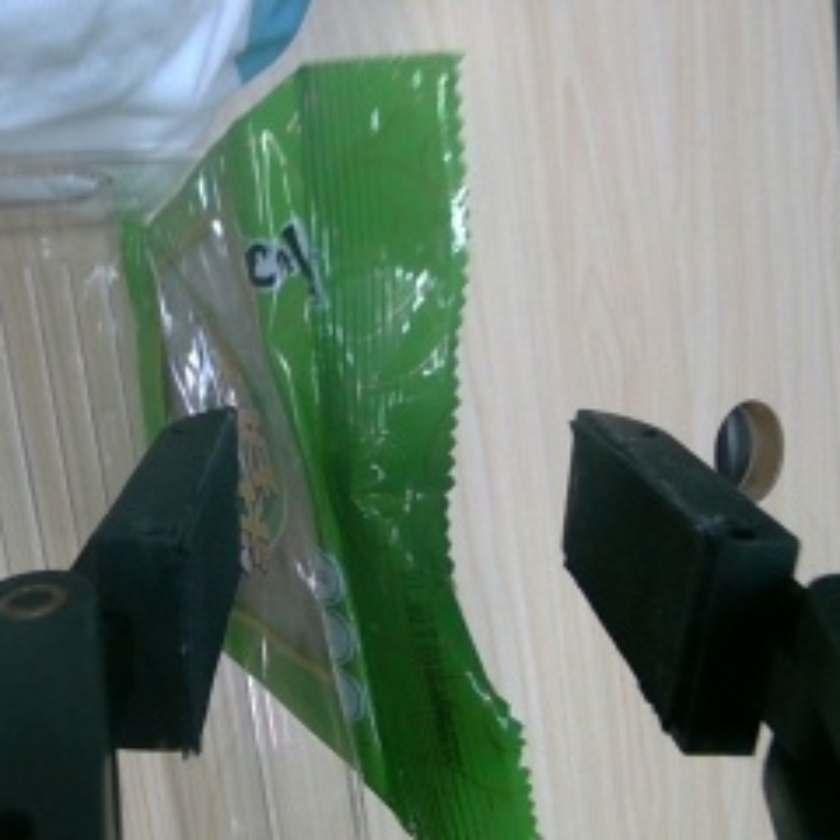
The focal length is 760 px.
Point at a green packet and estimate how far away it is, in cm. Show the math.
Location: (295, 264)
Endpoints: (283, 86), (351, 761)
Size in the image = sqrt((351 - 283)**2 + (761 - 86)**2) = 678 px
Actual size ~ 10.1 cm
Depth = focal length * actual size / size in the image = 760 * 10.1 / 678 = 11.3 cm
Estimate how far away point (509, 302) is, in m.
0.289
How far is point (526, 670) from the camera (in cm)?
30.4
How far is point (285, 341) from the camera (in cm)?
10.8
